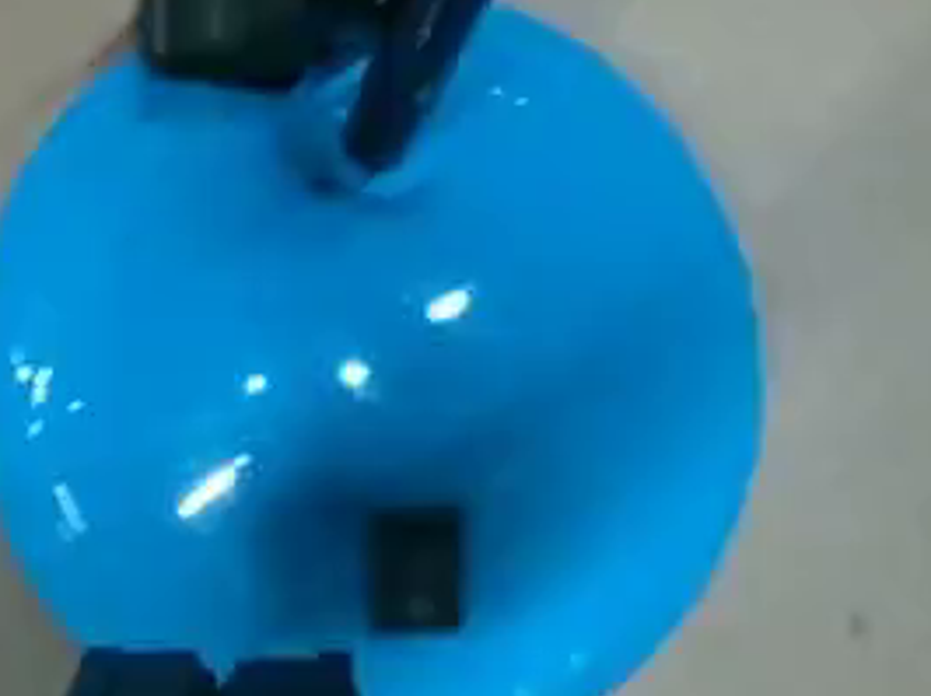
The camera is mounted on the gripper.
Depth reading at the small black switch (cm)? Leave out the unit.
20.4

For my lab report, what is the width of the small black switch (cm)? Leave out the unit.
1.4

